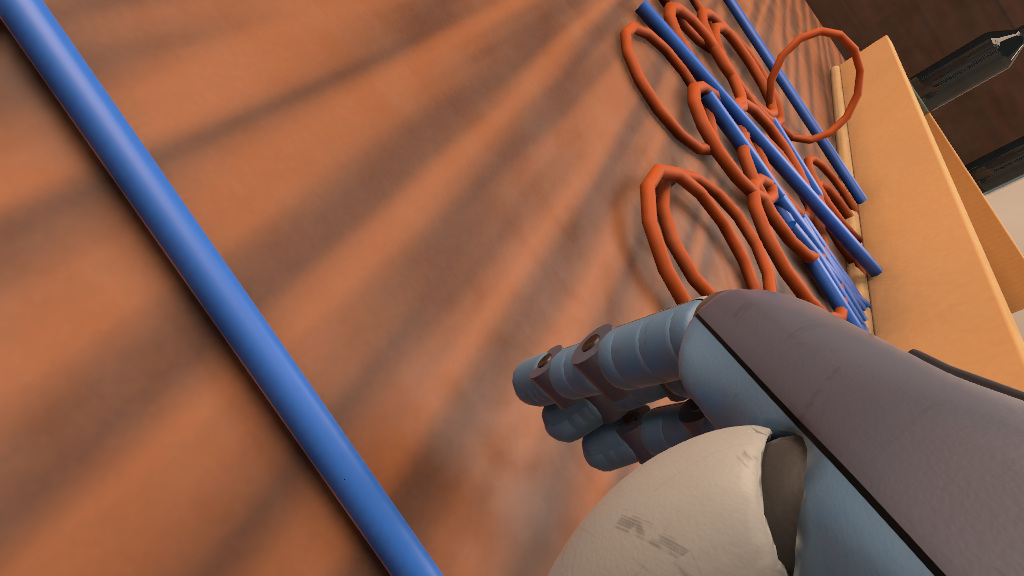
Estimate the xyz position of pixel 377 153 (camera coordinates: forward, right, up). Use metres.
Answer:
(0.225, -0.046, 0.046)

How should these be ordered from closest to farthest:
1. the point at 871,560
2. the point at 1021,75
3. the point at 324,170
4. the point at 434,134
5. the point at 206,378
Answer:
the point at 871,560 → the point at 206,378 → the point at 324,170 → the point at 434,134 → the point at 1021,75

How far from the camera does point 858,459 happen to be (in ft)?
0.217

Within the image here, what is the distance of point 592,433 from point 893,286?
0.457 m

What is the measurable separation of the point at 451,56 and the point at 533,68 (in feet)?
0.215

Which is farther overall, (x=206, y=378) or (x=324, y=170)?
(x=324, y=170)

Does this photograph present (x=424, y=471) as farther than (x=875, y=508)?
Yes

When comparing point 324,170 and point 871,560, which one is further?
point 324,170

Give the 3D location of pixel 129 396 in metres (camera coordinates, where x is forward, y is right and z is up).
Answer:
(0.136, -0.080, -0.023)

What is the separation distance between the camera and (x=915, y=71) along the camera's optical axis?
1.687 metres

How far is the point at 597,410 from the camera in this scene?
7.09 inches

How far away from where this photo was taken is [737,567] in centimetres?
7.1

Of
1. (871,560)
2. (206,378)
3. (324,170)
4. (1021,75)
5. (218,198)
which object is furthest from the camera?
(1021,75)

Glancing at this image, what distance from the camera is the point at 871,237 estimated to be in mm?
623

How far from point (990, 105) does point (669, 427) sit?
1973 mm

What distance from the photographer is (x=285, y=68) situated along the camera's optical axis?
0.695 feet

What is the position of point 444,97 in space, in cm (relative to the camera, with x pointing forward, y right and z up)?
(26.9, -2.8, 7.8)

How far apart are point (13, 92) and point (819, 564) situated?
180 mm

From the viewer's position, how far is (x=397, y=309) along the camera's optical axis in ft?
0.653

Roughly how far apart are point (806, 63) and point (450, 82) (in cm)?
94.4

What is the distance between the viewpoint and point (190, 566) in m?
0.130

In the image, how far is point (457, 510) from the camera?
0.181m

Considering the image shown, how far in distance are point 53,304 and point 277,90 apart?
0.099 m
